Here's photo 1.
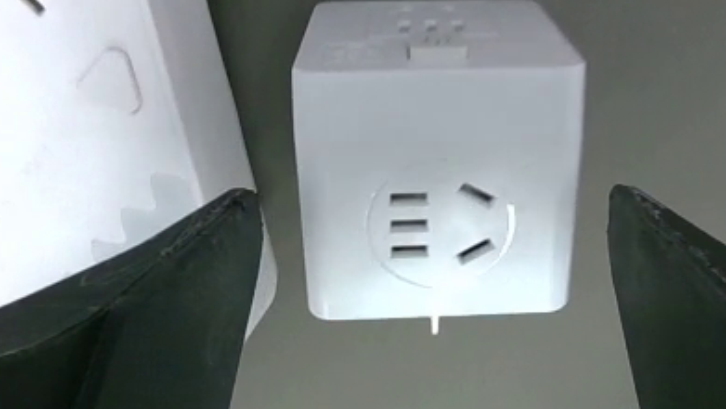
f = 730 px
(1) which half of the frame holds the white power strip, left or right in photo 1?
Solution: Left.
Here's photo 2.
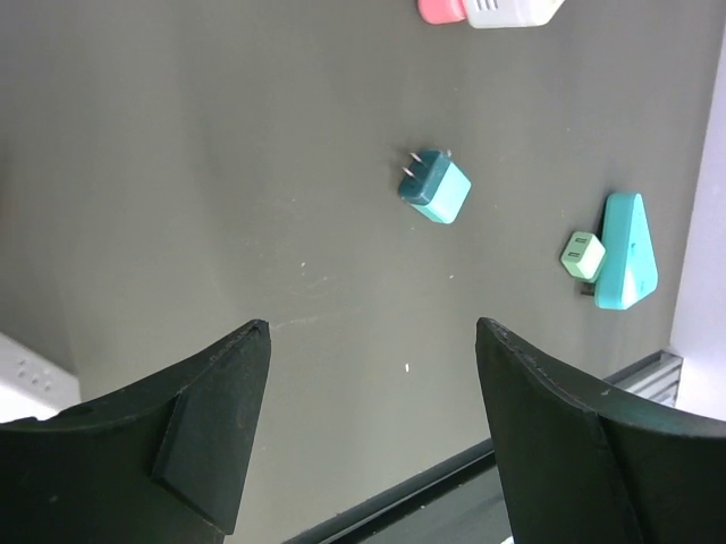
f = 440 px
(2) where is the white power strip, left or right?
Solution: Left.
